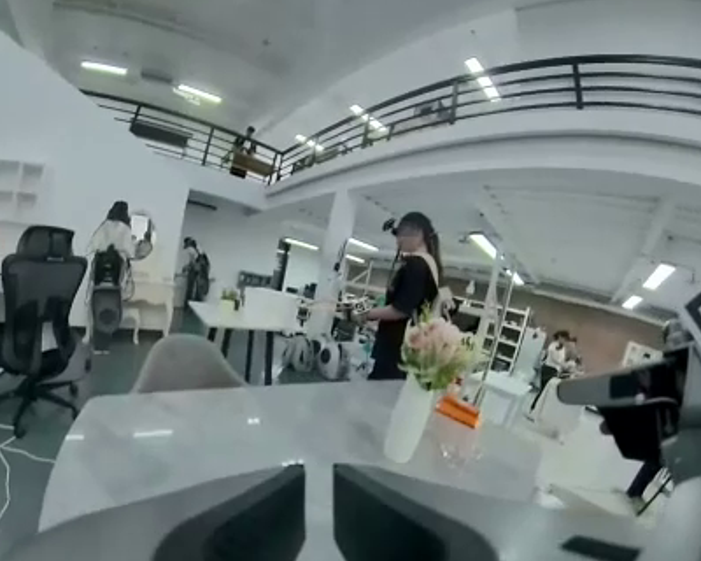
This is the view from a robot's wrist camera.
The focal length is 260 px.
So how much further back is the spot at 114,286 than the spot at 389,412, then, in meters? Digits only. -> 1.19
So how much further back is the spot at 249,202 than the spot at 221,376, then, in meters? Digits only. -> 4.14
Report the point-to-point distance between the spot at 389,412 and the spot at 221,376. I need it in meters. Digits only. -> 0.62
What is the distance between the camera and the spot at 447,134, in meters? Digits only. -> 2.37
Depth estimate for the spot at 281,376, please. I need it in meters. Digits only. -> 2.65
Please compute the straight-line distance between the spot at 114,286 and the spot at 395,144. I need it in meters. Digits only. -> 3.13
